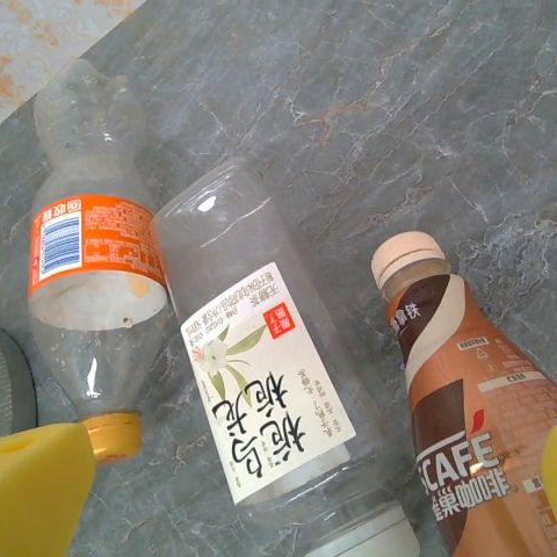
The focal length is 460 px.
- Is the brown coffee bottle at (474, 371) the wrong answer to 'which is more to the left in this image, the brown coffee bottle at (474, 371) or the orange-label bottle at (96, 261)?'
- Yes.
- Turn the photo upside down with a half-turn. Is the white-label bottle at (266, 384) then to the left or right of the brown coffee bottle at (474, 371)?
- Right.
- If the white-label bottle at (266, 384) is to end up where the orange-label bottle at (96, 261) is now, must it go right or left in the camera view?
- Left.
